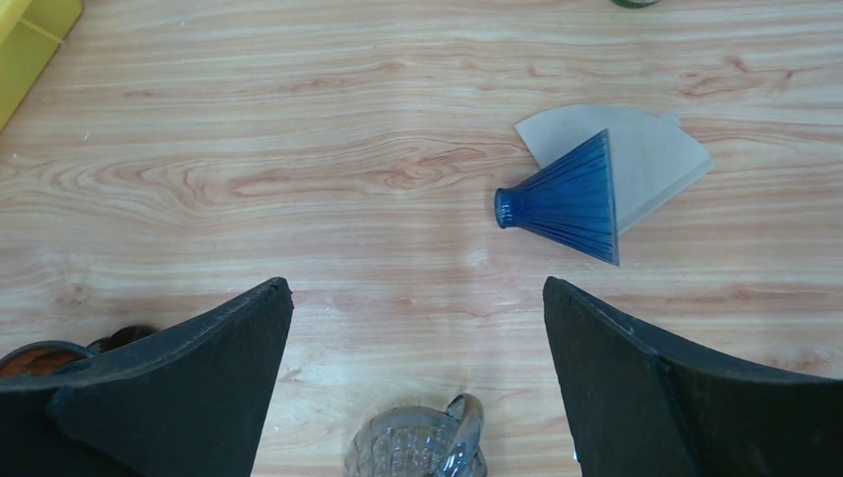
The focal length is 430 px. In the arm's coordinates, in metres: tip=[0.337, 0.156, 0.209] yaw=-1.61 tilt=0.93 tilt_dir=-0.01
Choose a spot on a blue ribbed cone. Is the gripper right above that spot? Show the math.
Blue ribbed cone: at (557, 206)
Where the gripper would land: (423, 270)
Offset right in the image ≈ 0.092 m
Offset up in the image ≈ 0.044 m
Image right, in the arm's axes = (cos(yaw), sin(yaw)) = (cos(-1.61), sin(-1.61)) = (-0.039, -0.999)
Image up, in the arm's axes = (-sin(yaw), cos(yaw)) = (0.999, -0.039)
Move = offset right × image right + offset up × image up = 0.092 × (-0.039, -0.999) + 0.044 × (0.999, -0.039) = (0.040, -0.094) m
New position = tip + move = (0.337, 0.156) + (0.040, -0.094) = (0.377, 0.062) m
Distance to move = √(0.040² + (-0.094)²) = 0.102 m
Lined up (within 0.02 m)? 0.102 ≥ 0.02, so no
